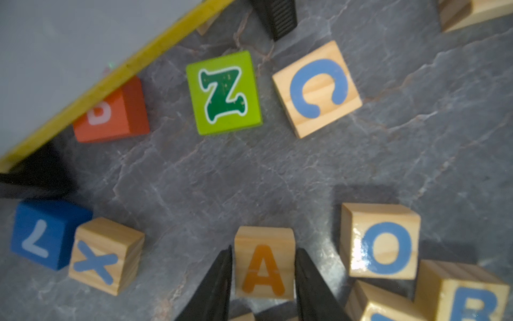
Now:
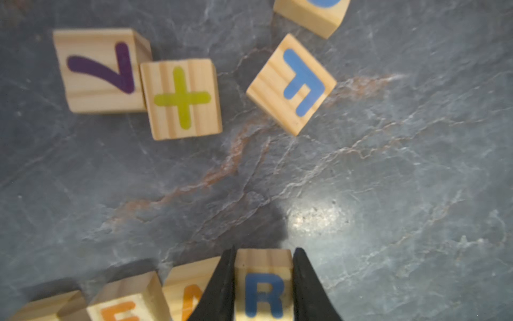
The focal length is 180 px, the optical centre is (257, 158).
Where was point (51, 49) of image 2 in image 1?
out of view
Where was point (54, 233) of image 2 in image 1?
out of view
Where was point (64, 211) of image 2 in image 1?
out of view
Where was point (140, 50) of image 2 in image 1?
out of view
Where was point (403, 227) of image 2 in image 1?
out of view
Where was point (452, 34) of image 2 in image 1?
out of view
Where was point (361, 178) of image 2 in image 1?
out of view
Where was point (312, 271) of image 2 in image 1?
on the gripper
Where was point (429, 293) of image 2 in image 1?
out of view
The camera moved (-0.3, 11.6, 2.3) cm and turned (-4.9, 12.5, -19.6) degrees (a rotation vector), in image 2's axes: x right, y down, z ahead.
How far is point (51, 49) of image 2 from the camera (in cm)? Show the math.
Match in image 1: out of view, so can't triangulate
Estimated depth ≈ 8.1 cm
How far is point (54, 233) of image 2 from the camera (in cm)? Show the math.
Match in image 1: out of view, so can't triangulate
Estimated depth ≈ 9.6 cm
